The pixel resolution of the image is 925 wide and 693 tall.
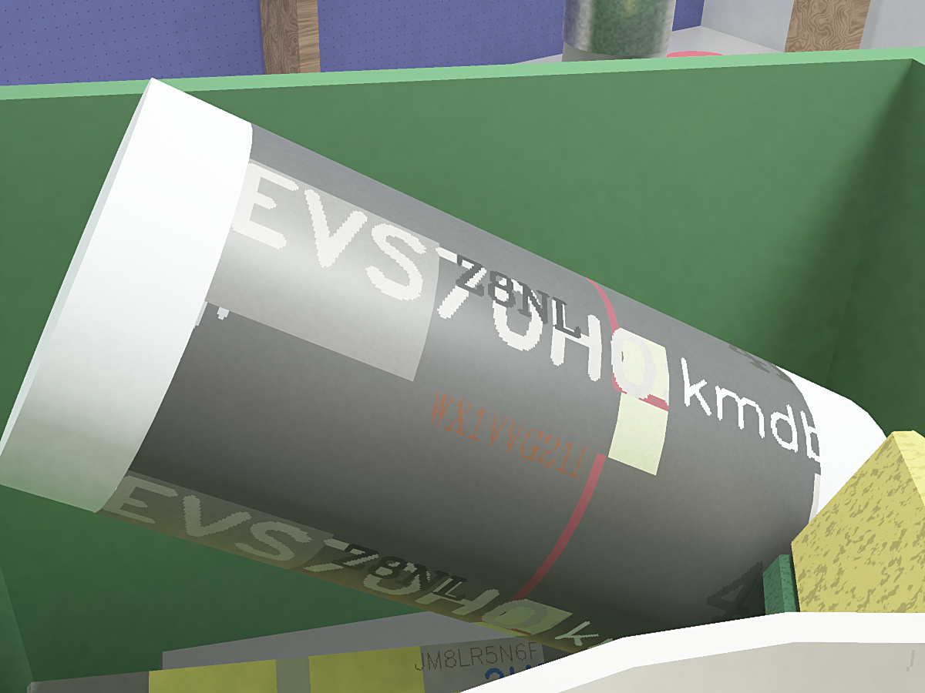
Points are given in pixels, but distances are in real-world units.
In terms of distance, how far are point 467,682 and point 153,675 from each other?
62mm

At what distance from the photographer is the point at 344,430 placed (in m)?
0.138

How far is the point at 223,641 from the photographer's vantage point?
315 millimetres

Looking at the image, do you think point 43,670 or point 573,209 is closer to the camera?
point 573,209

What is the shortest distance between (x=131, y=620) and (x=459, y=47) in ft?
11.234

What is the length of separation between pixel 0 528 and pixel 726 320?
206 millimetres

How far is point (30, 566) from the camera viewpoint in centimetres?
28.4

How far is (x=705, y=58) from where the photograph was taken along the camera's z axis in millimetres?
256

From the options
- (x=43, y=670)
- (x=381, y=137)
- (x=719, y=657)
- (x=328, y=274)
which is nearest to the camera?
(x=719, y=657)

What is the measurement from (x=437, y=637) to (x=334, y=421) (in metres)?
0.132

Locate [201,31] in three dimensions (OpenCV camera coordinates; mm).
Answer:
(-750, -905, 2968)

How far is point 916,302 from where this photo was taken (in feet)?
0.882

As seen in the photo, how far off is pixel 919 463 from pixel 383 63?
339.6 cm

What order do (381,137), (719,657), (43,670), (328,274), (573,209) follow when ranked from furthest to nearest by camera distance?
(43,670)
(573,209)
(381,137)
(328,274)
(719,657)

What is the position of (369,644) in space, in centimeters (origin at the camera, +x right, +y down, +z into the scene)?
(-2.3, 7.3, 25.1)

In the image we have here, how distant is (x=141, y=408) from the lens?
0.130m

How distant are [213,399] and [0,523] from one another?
0.173 meters

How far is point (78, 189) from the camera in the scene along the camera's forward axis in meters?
0.231

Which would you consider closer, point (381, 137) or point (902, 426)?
point (381, 137)

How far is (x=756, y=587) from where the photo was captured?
16.6cm

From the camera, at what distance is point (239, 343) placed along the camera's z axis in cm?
13.1

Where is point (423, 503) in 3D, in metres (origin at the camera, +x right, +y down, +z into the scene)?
(-0.005, 0.022, 0.145)

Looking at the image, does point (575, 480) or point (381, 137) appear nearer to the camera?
point (575, 480)
